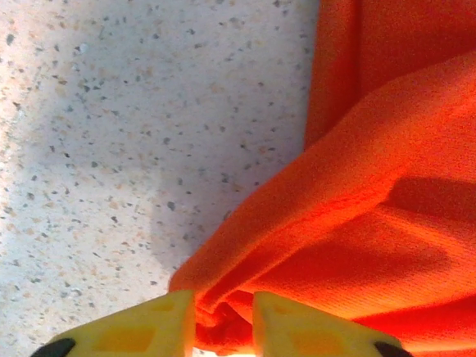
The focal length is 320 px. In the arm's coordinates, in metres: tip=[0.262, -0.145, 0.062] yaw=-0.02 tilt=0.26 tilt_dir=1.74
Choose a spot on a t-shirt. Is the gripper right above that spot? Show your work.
T-shirt: pixel (366, 200)
Going straight down, the gripper lands at: (227, 266)
Error right in the picture: about 0.049 m
Error up in the picture: about 0.026 m
Picture right, in the arm's axes = (cos(yaw), sin(yaw)) = (cos(-0.02), sin(-0.02)) = (1.000, -0.020)
Picture up, in the arm's axes = (-sin(yaw), cos(yaw)) = (0.020, 1.000)
Move = error right * picture right + error up * picture up = 0.049 * (1.000, -0.020) + 0.026 * (0.020, 1.000) = (0.050, 0.025) m
Target = tip + move = (0.262, -0.145) + (0.050, 0.025) = (0.312, -0.120) m
Length of the move = sqrt(0.050^2 + 0.025^2) = 0.056 m
Lined up (within 0.02 m)? 0.056 >= 0.02, so no
